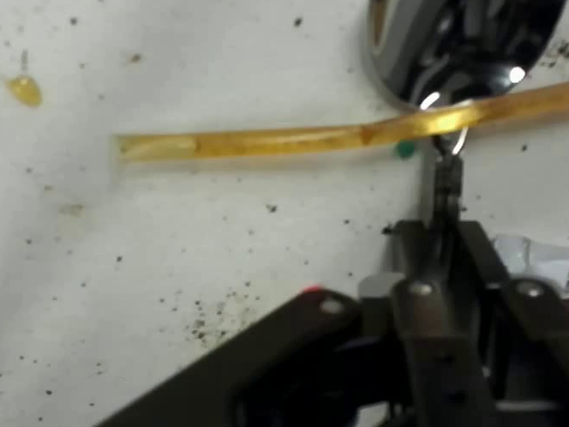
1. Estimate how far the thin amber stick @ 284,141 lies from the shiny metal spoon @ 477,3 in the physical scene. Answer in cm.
5.3
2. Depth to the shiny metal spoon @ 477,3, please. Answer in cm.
12.8
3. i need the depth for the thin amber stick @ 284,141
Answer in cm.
14.9
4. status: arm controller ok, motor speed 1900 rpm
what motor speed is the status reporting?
The motor speed is 1900 rpm.
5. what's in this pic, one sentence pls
A black gripper reaches over a speckled white surface toward a shiny metal spoon-like object, with a thin amber stick or tube lying across the view.
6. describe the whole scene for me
A white surface is littered with dark specks and has a small amber blob near the left edge. A thin amber stick or tube runs in from the right, passing in front of a shiny metal object that looks like a spoon. Black gripper parts fill the bottom, and a clear or whitish item sits at the right edge.
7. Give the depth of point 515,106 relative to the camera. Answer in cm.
14.8
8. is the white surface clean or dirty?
It's dirty, with dark specks scattered over it.
